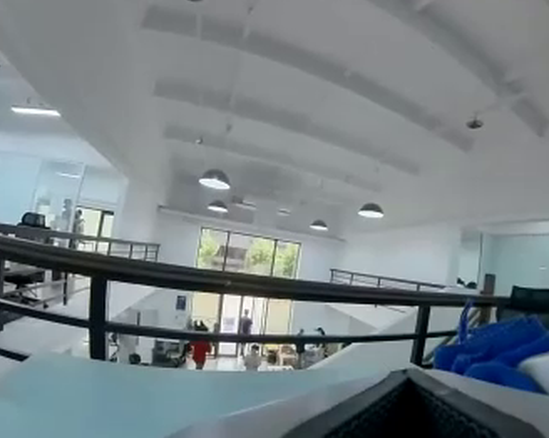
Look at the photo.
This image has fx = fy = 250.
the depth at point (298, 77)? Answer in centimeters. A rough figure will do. 348 centimeters
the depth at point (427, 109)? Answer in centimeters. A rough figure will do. 333 centimeters
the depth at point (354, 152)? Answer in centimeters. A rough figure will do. 483 centimeters
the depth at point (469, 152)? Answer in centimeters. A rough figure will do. 371 centimeters
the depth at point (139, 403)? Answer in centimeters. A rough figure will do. 43 centimeters
